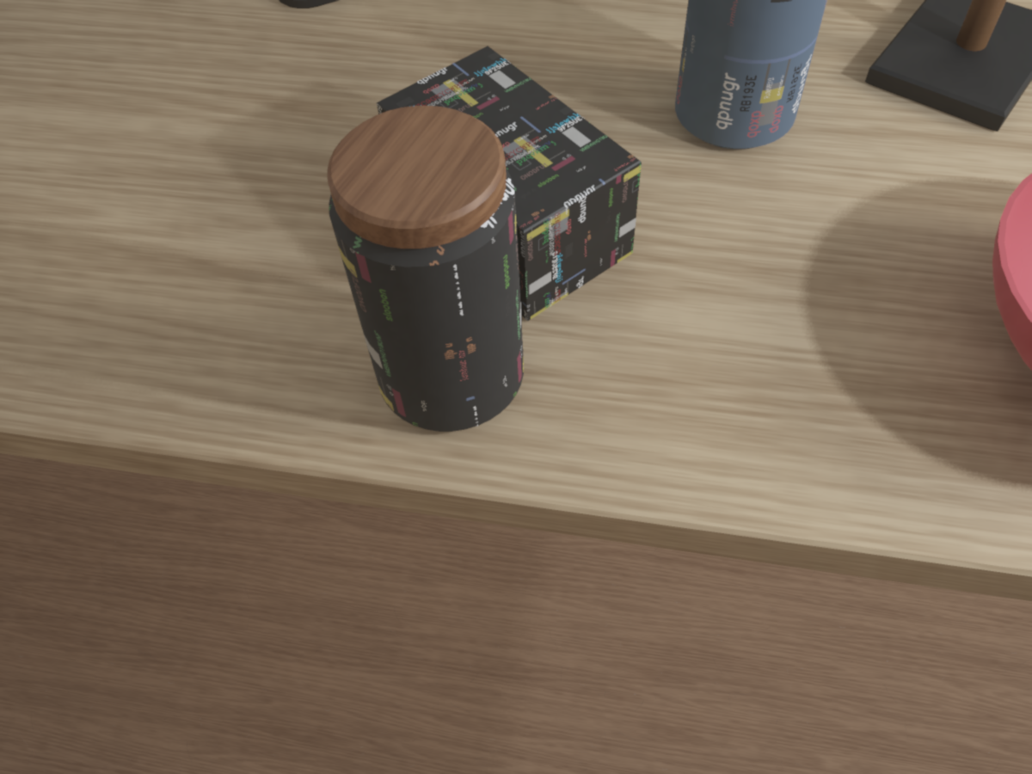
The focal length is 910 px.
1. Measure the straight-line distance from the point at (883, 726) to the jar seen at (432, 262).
~1072 mm
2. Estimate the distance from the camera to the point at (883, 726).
~1166 mm
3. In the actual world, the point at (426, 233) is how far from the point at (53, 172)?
~370 mm
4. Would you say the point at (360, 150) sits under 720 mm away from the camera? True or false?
True
